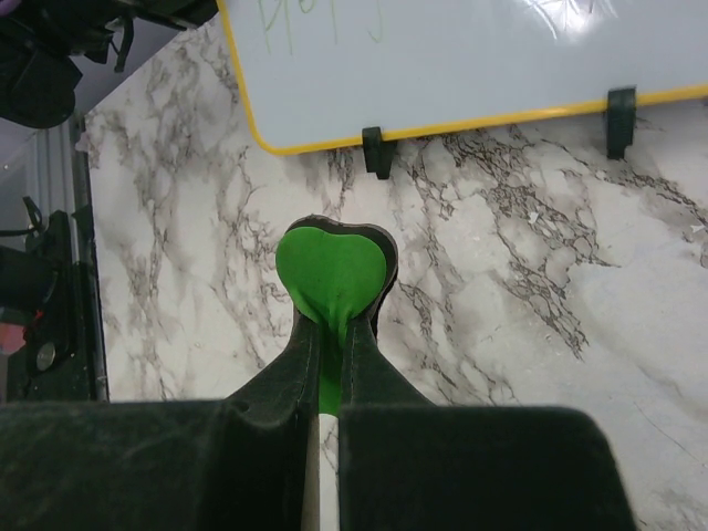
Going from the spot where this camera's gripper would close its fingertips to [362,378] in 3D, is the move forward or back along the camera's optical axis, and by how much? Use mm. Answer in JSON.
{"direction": "back", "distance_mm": 59}

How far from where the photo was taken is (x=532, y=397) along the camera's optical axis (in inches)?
9.84

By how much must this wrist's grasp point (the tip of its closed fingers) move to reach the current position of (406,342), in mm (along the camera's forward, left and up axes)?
(144, -39, -31)

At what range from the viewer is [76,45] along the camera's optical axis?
0.365 meters

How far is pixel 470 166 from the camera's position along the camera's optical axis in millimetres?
311

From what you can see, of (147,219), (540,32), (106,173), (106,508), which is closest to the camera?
(106,508)

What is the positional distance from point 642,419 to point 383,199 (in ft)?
0.706

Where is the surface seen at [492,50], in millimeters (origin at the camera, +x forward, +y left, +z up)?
(266, -84, 134)

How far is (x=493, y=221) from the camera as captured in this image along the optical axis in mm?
291

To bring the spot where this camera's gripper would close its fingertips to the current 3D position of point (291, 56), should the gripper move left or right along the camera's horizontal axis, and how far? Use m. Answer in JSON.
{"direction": "left", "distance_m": 0.043}

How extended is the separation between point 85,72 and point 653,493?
2.445ft

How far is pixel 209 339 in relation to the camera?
372 mm

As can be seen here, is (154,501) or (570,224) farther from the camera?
(570,224)

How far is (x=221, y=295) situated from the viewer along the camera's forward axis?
381 mm

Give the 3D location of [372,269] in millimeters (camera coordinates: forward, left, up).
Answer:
(128, -4, 0)

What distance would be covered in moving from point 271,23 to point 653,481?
0.375 metres

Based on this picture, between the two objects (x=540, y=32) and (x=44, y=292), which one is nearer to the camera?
(x=540, y=32)

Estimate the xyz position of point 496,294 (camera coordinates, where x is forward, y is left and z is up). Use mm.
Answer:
(277, -89, -17)

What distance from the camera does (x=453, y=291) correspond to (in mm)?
290

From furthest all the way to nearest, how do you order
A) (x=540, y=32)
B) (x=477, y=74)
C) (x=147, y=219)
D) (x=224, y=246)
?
(x=147, y=219)
(x=224, y=246)
(x=477, y=74)
(x=540, y=32)

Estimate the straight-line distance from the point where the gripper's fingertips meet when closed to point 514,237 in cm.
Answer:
17.6

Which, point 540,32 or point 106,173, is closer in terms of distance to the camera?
point 540,32

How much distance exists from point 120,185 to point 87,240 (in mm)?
75

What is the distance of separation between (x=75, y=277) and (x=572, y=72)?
521 mm

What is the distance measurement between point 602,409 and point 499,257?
0.105 metres

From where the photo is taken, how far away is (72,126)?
60.6cm

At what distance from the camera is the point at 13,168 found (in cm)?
64.0
